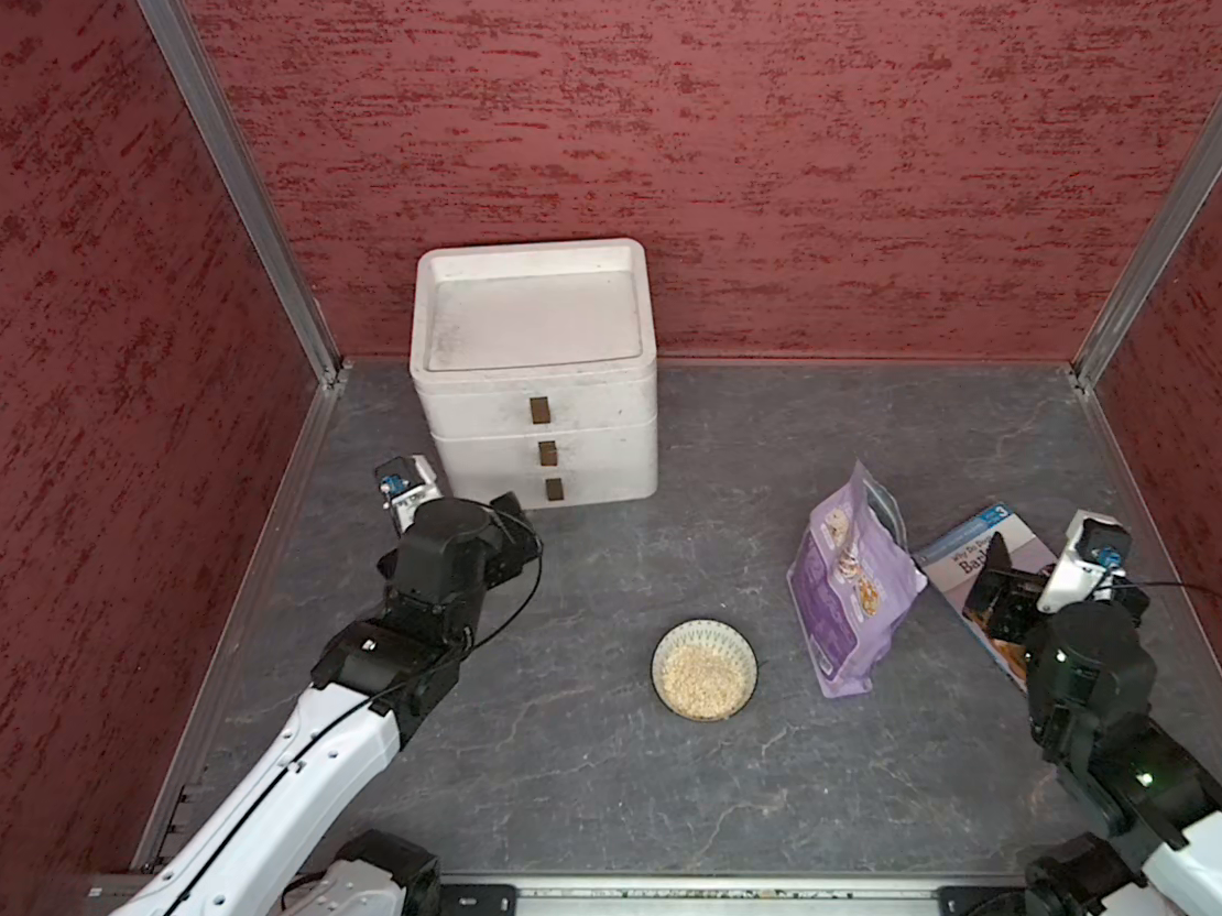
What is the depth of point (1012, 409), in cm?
118.4
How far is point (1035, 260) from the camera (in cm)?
112.5
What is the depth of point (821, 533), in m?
0.885
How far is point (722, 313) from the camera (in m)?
1.194
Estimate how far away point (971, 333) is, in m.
1.222
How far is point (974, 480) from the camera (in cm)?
109.9
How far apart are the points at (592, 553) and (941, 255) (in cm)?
63.3
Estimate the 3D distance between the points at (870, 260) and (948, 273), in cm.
11.7
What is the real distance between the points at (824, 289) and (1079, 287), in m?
0.371
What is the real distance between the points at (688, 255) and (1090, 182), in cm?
52.7
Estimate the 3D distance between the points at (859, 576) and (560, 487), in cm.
40.4
